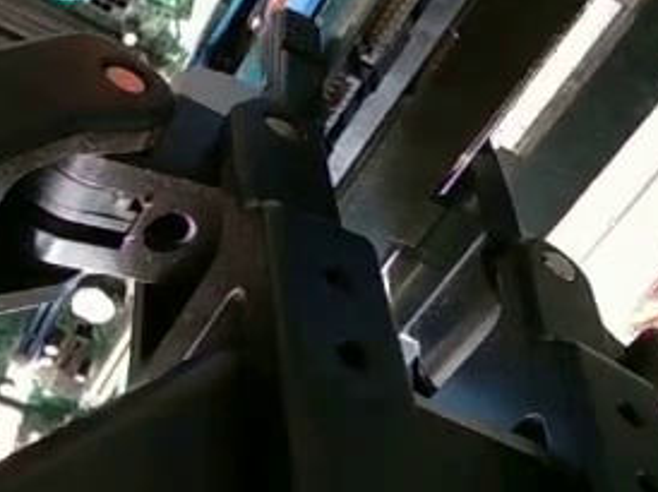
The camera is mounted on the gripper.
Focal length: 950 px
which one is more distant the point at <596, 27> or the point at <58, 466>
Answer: The point at <596, 27>
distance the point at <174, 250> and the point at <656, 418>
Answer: 5.6 centimeters
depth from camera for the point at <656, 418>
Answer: 10.0 centimeters
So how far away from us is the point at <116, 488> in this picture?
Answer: 7.1 centimeters
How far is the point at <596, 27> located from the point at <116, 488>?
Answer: 18.1 centimeters
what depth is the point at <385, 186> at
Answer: 14.8 centimeters
